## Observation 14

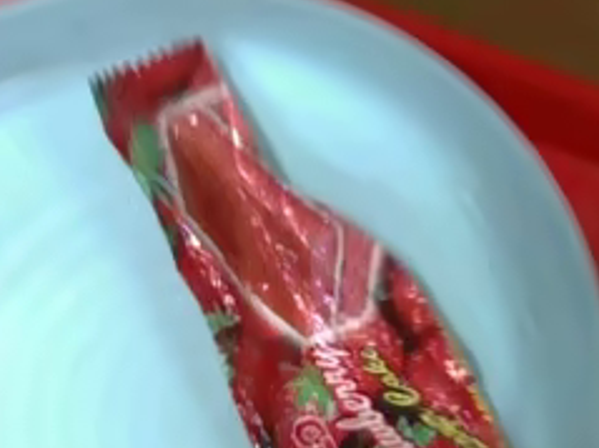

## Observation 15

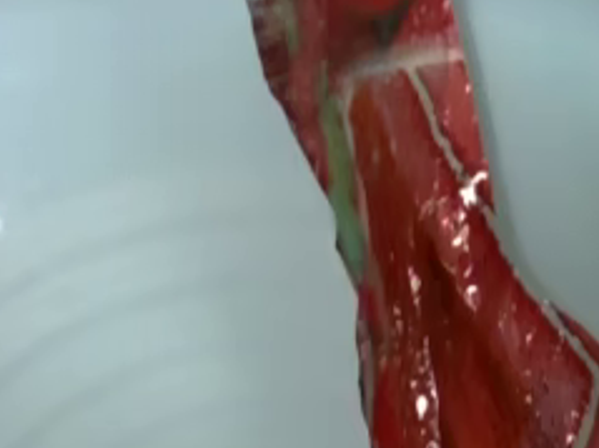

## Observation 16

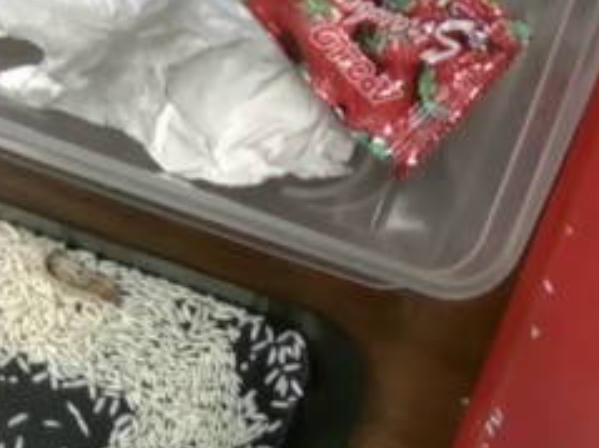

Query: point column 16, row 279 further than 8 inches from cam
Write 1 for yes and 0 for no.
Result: 1
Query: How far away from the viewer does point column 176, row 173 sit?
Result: ~10.7 inches.
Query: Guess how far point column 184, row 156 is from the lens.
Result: ~10.7 inches.
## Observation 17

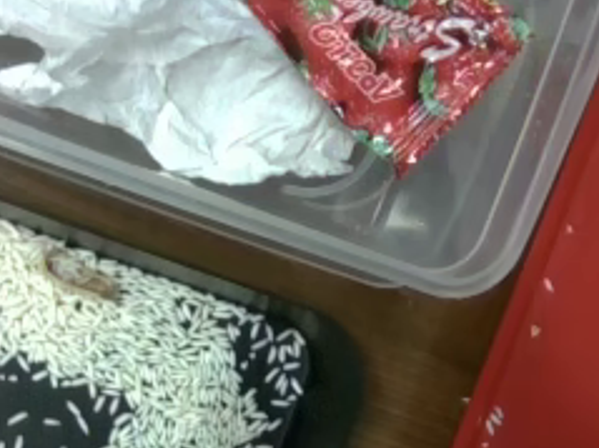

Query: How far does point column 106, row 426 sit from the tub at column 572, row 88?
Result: ~8.3 inches.
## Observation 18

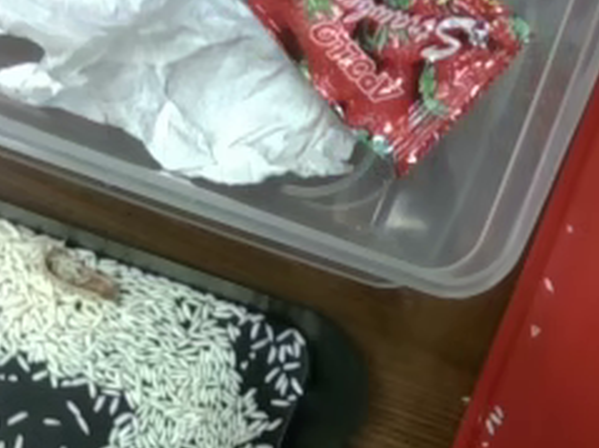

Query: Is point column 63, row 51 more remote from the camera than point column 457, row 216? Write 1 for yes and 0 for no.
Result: 0
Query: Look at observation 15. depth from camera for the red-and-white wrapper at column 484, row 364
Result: ~3.6 inches.
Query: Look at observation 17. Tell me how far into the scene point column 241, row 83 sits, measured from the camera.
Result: ~10.7 inches.
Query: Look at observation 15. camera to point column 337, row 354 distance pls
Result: ~3.8 inches.
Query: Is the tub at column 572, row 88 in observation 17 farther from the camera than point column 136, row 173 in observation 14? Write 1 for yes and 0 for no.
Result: 1
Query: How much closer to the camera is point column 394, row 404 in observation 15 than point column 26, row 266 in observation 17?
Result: 7.3 inches.
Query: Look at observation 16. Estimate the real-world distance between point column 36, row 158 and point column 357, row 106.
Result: ~4.2 inches.
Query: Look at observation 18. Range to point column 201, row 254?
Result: ~11.5 inches.
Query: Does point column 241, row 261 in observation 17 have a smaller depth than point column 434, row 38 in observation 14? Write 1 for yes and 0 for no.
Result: 0
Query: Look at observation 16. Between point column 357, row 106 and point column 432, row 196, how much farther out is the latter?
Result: ~2.4 inches.
